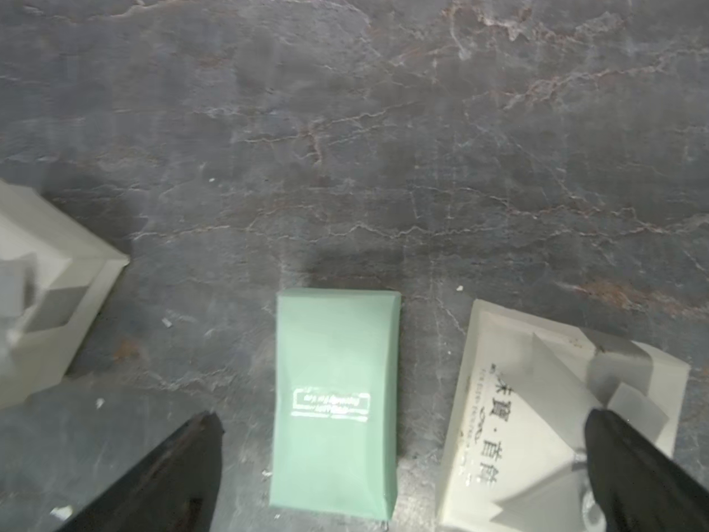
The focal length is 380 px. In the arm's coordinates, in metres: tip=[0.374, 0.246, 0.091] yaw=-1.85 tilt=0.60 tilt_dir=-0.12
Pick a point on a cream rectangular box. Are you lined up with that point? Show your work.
Cream rectangular box: at (496, 406)
Going straight down, the gripper lands at: (427, 356)
Gap right in the image ≈ 0.027 m
Gap up in the image ≈ -0.008 m
Image right, in the arm's axes = (cos(yaw), sin(yaw)) = (cos(-1.85), sin(-1.85)) = (-0.276, -0.961)
Image up, in the arm's axes = (-sin(yaw), cos(yaw)) = (0.961, -0.276)
Move = gap right × image right + gap up × image up = 0.027 × (-0.276, -0.961) + (-0.008) × (0.961, -0.276) = (-0.015, -0.024) m
Goal = tip + move = (0.374, 0.246) + (-0.015, -0.024) = (0.359, 0.222) m
Distance to move = √((-0.015)² + (-0.024)²) = 0.028 m
Lined up (within 0.02 m)? 0.028 ≥ 0.02, so no
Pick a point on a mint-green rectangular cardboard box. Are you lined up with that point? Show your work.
Mint-green rectangular cardboard box: at (336, 400)
Going straight down, the gripper lands at: (427, 356)
Gap right in the image ≈ -0.034 m
Gap up in the image ≈ -0.011 m
Image right, in the arm's axes = (cos(yaw), sin(yaw)) = (cos(-1.85), sin(-1.85)) = (-0.276, -0.961)
Image up, in the arm's axes = (-sin(yaw), cos(yaw)) = (0.961, -0.276)
Move = gap right × image right + gap up × image up = -0.034 × (-0.276, -0.961) + (-0.011) × (0.961, -0.276) = (-0.001, 0.036) m
Goal = tip + move = (0.374, 0.246) + (-0.001, 0.036) = (0.373, 0.282) m
Distance to move = √((-0.001)² + 0.036²) = 0.036 m
Lined up (within 0.02 m)? 0.036 ≥ 0.02, so no
